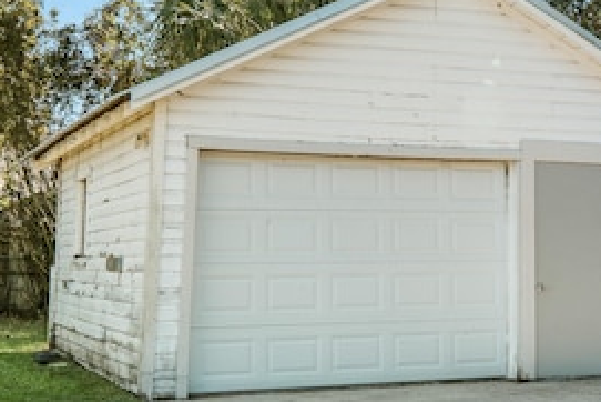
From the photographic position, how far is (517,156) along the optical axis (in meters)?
9.68

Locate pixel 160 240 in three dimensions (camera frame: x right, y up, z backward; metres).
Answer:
(-1.20, -0.36, -8.68)

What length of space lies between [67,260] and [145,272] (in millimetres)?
4483

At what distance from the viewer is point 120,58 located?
22297 mm

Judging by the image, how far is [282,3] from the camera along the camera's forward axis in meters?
15.4

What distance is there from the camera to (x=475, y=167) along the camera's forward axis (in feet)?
32.1

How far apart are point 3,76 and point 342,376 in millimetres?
13749

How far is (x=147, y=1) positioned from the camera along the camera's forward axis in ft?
74.2

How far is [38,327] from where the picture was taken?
17.2 metres

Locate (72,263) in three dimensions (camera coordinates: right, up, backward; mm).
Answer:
(-2802, -787, -12424)

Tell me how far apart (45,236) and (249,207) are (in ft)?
33.9

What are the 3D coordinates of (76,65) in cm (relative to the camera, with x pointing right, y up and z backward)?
(-484, 294, -2222)

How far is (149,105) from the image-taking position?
897 cm

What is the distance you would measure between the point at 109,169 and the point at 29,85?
1096cm

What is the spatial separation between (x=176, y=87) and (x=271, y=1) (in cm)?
705

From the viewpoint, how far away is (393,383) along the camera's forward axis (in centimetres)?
935

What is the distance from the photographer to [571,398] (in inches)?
329

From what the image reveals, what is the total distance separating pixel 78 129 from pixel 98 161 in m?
0.40
